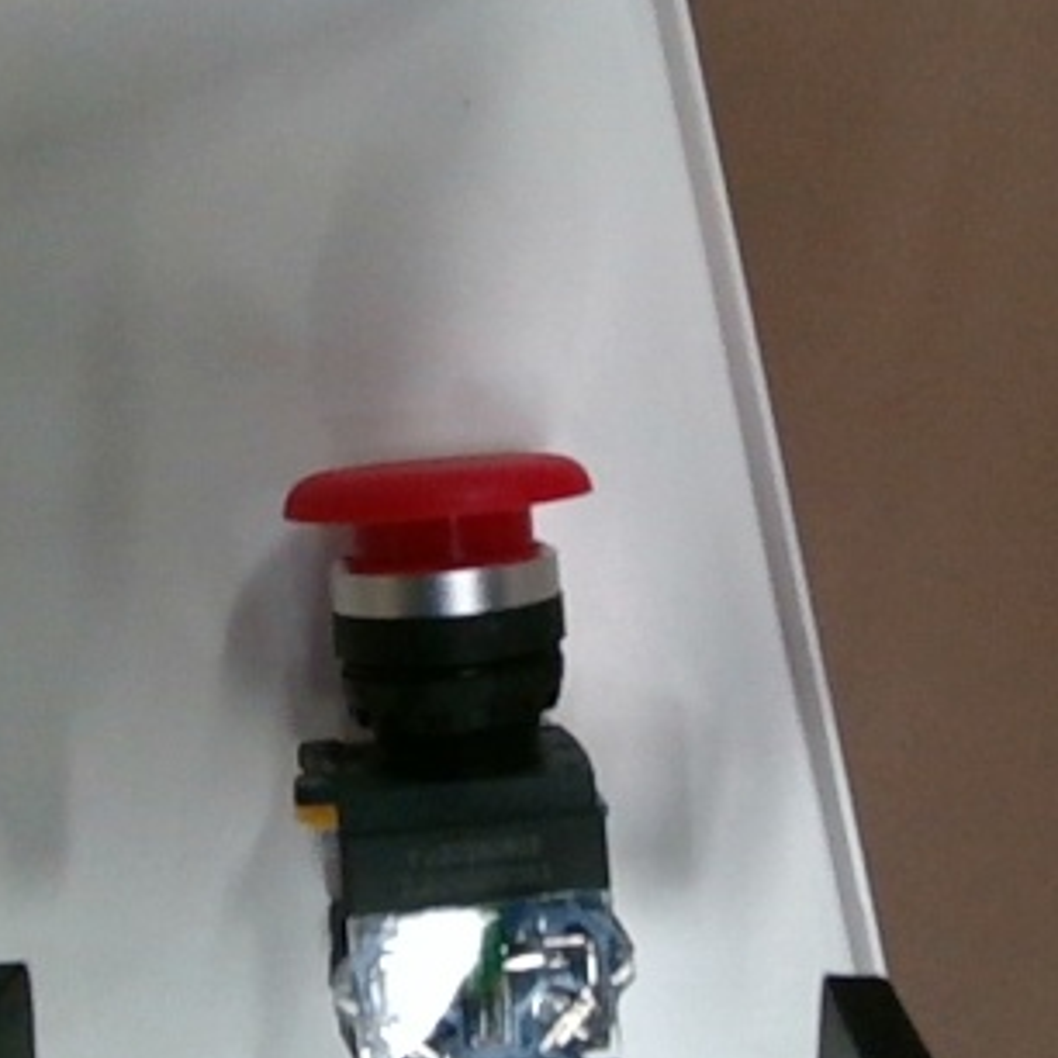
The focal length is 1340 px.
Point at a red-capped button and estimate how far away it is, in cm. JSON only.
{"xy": [423, 513], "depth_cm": 15.8}
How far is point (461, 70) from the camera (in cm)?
18.6
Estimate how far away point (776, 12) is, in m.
0.34
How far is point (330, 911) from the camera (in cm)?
18.4
